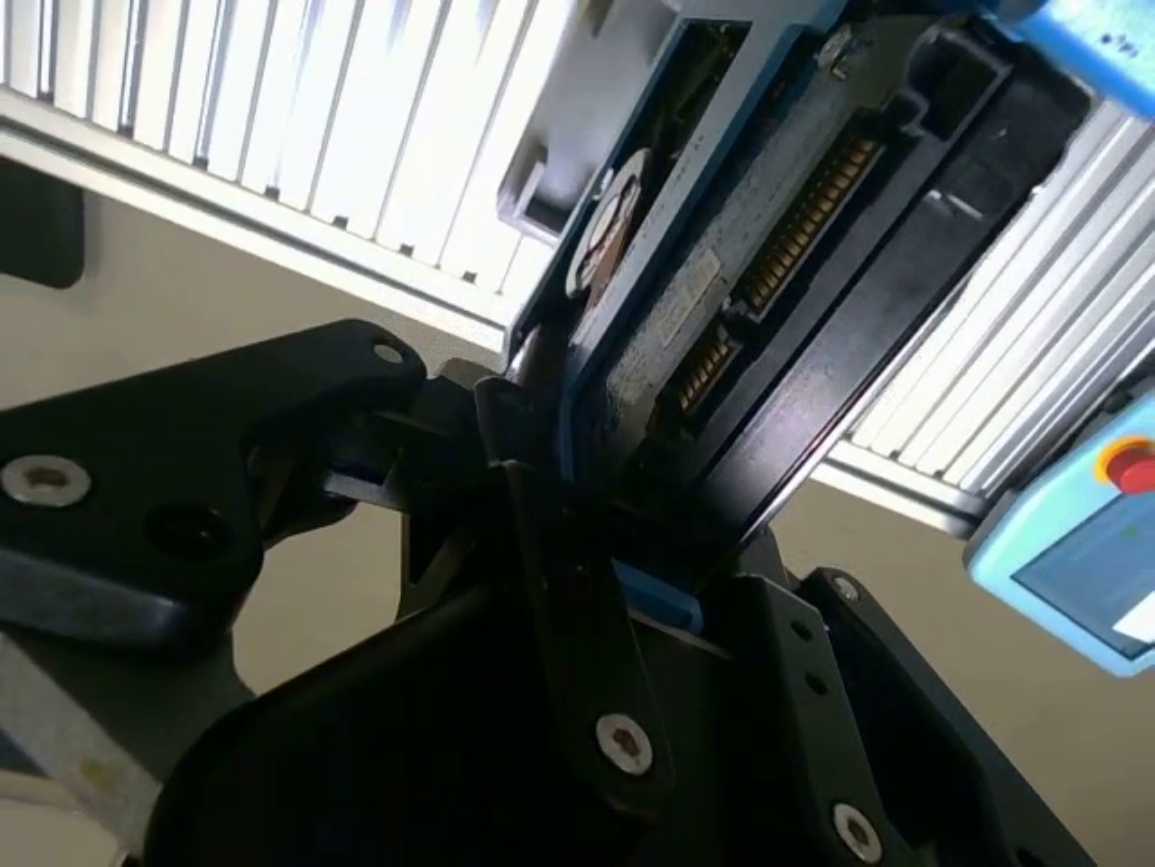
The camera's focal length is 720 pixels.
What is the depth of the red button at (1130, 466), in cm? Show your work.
Physical size ≈ 2.9 cm
Endpoints: (1130, 447), (1130, 494)
Apparent size = 494 - 447 = 47 px
Depth = focal length × physical size / apparent size = 720 × 2.9 / 47 = 44.4 cm
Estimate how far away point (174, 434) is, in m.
0.08
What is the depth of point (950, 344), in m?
0.45
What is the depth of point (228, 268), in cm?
124.5
